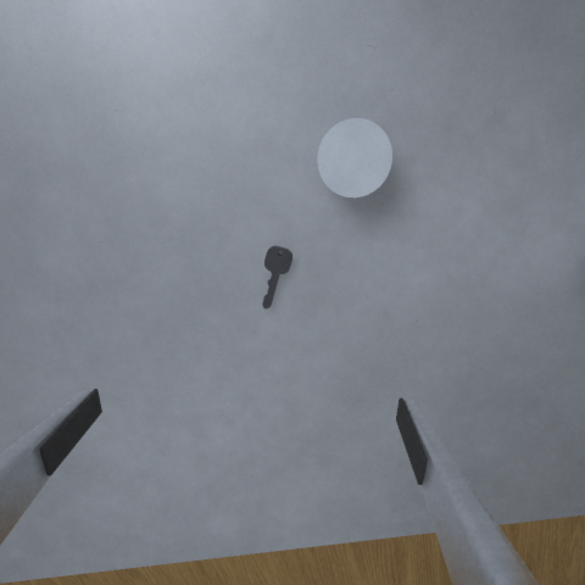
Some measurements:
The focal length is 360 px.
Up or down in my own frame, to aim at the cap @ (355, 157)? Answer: up
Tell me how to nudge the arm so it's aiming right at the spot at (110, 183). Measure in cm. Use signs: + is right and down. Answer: (-12, -6)
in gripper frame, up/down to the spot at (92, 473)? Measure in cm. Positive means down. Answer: 22
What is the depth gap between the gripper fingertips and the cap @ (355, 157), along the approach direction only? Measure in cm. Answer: 14
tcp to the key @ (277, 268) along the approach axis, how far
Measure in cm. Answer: 16
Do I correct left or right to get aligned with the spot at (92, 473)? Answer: left
